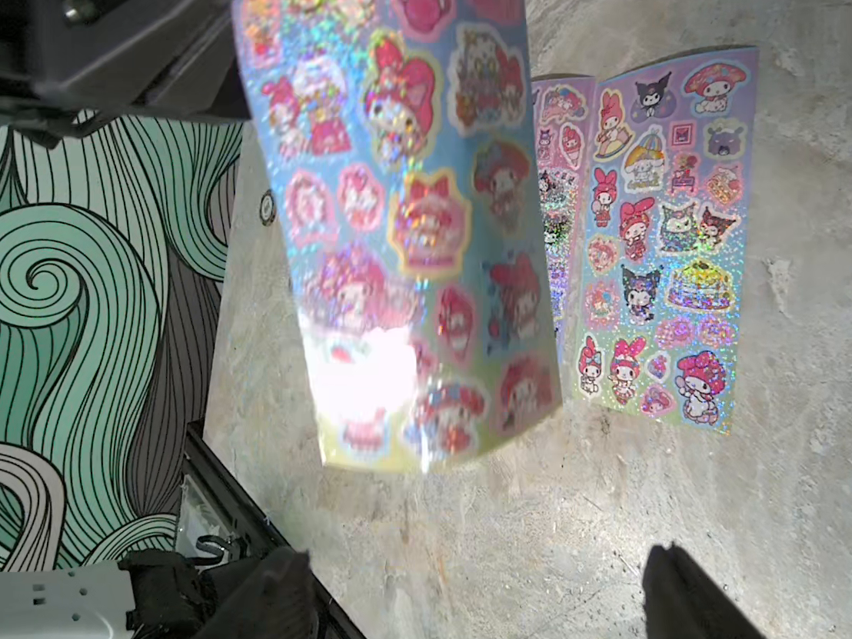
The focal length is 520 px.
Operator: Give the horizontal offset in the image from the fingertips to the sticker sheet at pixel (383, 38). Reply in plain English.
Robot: To line the gripper up with the sticker sheet at pixel (383, 38), it needs to move 21 millimetres to the left.
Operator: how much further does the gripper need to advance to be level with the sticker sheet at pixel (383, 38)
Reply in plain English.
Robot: Projected onto the approach axis, the distance from the fingertips to the sticker sheet at pixel (383, 38) comes to 71 millimetres.
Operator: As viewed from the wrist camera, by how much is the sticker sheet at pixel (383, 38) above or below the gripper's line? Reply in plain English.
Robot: In the tool frame, the up-or-down offset from the tool line to the sticker sheet at pixel (383, 38) is 80 millimetres up.
